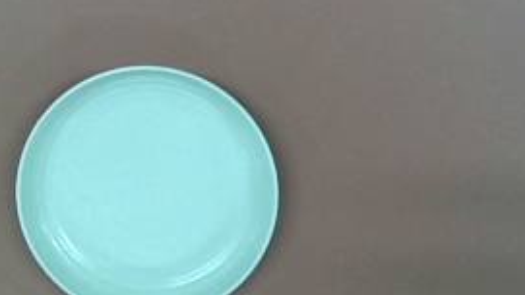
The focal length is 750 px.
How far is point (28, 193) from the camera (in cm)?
57.2
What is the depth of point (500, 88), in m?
0.58
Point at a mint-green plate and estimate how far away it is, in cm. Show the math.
Pixel: (150, 196)
Opposite edges: (16, 193), (277, 193)
Size in the image = 277 - 16 = 261 px
Actual size ≈ 19.8 cm
Depth = focal length · actual size / size in the image = 750 · 19.8 / 261 = 56.9 cm
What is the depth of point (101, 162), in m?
0.58
